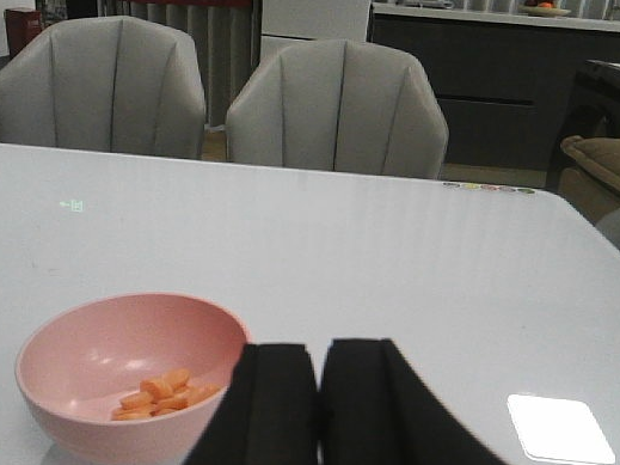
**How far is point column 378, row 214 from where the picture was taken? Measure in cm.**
about 76.6 centimeters

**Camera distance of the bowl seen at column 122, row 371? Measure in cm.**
about 40.6 centimeters

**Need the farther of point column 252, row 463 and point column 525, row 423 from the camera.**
point column 525, row 423

